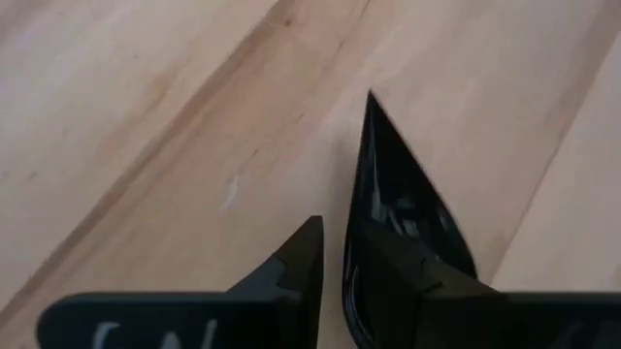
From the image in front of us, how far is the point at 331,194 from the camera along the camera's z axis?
0.407ft

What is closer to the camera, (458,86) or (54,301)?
(54,301)

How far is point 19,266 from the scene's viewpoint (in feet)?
0.345

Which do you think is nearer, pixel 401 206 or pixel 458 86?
pixel 401 206

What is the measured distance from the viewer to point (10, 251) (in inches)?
4.16

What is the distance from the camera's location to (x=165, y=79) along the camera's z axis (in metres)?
0.122

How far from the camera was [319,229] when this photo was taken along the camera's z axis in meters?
0.093

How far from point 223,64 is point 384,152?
74 millimetres

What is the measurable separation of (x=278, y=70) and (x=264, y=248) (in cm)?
7.2

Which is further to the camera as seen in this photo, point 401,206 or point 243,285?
point 401,206

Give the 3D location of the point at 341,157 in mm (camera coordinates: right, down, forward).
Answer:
(11, -8, 127)

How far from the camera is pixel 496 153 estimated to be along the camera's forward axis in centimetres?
13.7

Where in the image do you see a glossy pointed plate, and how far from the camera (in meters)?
(398, 209), 0.108 meters

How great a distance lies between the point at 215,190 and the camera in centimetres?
11.8

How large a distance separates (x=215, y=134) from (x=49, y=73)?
2.59 inches

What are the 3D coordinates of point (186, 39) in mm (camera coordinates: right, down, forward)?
(-51, -56, 126)

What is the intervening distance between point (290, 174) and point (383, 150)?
37 mm

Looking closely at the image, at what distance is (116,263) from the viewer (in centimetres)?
10.9
